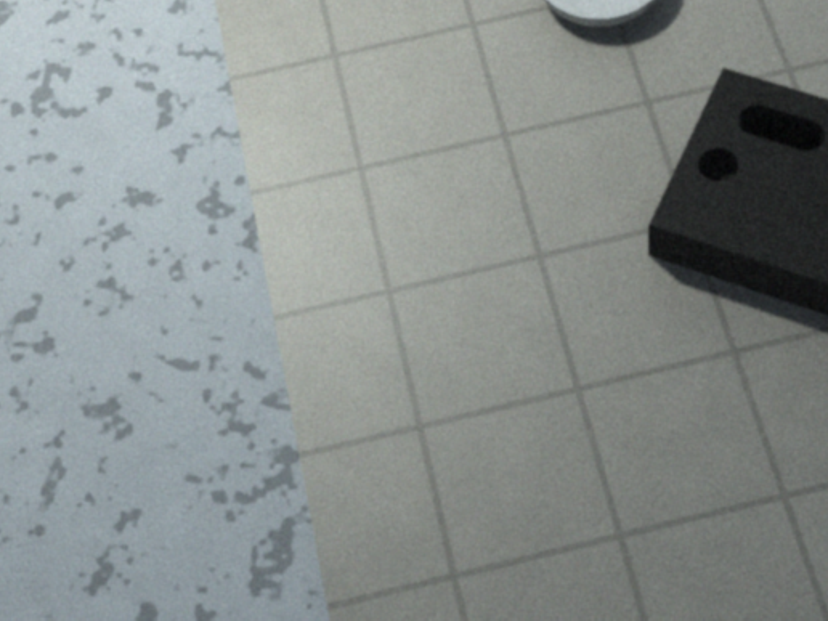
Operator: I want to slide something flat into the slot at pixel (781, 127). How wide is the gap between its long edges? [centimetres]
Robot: About 1.4cm
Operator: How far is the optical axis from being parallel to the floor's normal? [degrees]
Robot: About 31 degrees
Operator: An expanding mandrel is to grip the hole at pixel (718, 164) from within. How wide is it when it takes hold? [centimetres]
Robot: About 1.5cm
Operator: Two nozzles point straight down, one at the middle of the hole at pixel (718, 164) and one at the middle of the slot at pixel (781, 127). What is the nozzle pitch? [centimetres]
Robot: About 2.9cm
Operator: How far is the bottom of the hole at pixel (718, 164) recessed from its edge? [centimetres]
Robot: About 1.0cm
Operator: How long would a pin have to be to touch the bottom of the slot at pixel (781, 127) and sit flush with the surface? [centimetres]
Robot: About 1.7cm
